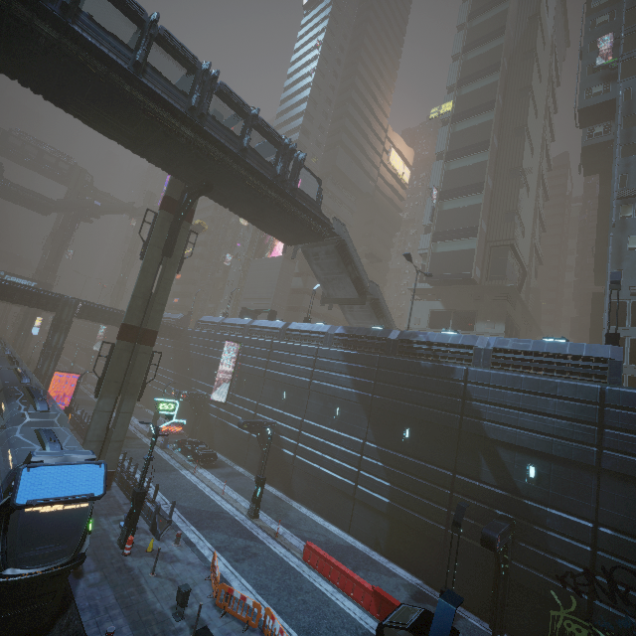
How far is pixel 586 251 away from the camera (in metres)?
73.4

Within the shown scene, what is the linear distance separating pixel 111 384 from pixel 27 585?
10947 millimetres

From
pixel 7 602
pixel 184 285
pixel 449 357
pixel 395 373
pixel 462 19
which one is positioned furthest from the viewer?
pixel 184 285

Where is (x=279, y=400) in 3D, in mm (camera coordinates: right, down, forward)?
(-3416, 7408, 28391)

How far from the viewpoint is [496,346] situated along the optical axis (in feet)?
60.8

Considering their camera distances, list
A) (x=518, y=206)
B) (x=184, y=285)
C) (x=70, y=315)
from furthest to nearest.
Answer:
(x=184, y=285) > (x=518, y=206) > (x=70, y=315)

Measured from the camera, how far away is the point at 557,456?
49.4 feet

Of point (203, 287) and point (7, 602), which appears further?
point (203, 287)

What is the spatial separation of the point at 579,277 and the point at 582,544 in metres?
83.2

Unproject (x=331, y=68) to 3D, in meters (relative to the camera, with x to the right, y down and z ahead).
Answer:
(2.49, -46.37, 59.00)

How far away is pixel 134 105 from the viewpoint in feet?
49.9

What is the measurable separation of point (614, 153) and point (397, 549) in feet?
123

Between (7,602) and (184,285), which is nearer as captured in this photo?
(7,602)

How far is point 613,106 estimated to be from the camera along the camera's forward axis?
32.2m

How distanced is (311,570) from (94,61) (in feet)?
84.9

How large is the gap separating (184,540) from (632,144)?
4557 centimetres

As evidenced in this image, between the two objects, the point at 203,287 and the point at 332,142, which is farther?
the point at 203,287

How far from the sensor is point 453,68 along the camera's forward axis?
5069 cm

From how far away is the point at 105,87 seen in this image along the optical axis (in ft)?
47.4

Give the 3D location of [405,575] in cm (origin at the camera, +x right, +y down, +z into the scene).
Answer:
(485, 1423, 1755)

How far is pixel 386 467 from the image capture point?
20.3 m

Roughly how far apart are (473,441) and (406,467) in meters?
4.30

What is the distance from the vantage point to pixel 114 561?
13773 mm
